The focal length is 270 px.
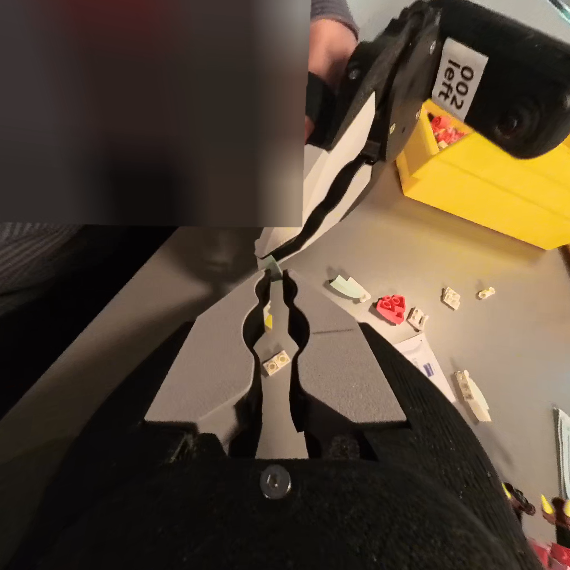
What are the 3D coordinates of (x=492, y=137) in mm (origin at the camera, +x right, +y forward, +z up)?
(123, 167, 88)

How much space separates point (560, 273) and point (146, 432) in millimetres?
518

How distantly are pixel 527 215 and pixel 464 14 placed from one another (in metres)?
0.249

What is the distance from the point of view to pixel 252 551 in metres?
0.040

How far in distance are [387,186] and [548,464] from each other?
28.3 cm

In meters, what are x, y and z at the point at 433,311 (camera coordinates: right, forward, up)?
(0.132, 0.242, -0.024)

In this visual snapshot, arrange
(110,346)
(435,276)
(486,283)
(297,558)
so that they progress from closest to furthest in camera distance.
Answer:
(297,558), (110,346), (435,276), (486,283)

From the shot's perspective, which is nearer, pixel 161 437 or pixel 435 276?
pixel 161 437

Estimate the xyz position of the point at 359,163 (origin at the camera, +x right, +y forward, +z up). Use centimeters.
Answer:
(4.7, 17.4, 7.7)

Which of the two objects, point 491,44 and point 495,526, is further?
point 491,44

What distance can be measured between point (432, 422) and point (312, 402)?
1.13 inches

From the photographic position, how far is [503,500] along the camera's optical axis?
0.050m

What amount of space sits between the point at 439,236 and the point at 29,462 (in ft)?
1.155

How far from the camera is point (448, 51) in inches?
6.41

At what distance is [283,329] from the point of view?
0.571ft

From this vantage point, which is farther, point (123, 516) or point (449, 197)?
point (449, 197)

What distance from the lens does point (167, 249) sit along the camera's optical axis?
165 millimetres

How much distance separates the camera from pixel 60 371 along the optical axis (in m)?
0.118

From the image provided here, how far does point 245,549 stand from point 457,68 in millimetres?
233

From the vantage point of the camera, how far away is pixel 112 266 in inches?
8.98

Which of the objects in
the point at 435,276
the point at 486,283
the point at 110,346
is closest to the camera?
the point at 110,346

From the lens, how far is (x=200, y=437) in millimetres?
59

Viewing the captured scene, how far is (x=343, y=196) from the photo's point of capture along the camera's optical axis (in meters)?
0.177
